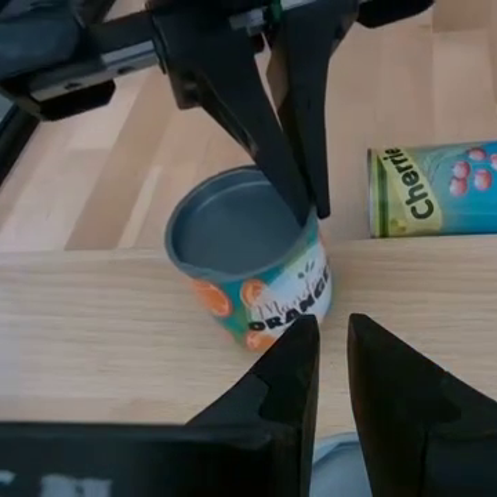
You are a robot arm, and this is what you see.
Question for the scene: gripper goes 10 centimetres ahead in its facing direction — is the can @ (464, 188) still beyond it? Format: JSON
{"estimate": true}
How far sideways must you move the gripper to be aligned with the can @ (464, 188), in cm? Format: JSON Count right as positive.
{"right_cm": 8.4}
